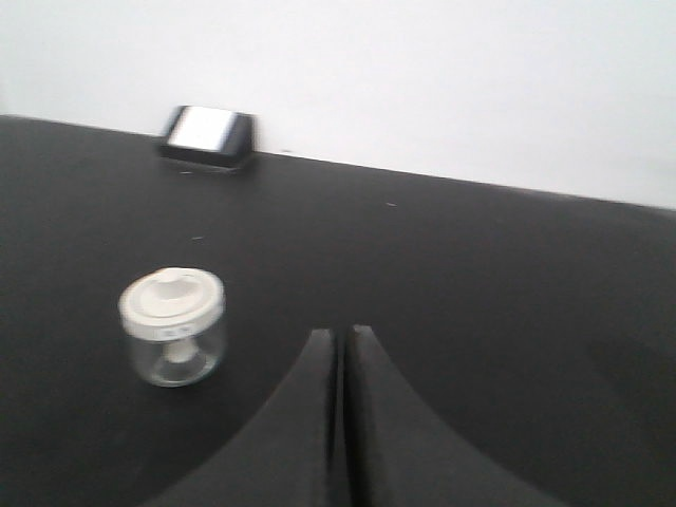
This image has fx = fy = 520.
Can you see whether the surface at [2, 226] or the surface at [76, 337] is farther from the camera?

The surface at [2, 226]

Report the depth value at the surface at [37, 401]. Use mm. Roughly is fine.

449 mm

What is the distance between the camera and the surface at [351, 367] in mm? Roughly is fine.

102 mm

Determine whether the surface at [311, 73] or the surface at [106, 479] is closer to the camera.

The surface at [106, 479]

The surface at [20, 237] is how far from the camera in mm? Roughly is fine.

681 mm

